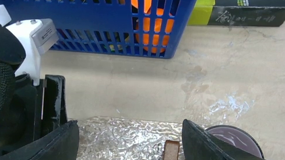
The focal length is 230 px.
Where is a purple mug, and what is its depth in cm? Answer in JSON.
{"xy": [235, 138], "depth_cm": 29.2}
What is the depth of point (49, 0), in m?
0.296
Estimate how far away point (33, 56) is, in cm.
23.0
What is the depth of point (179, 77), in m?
0.420
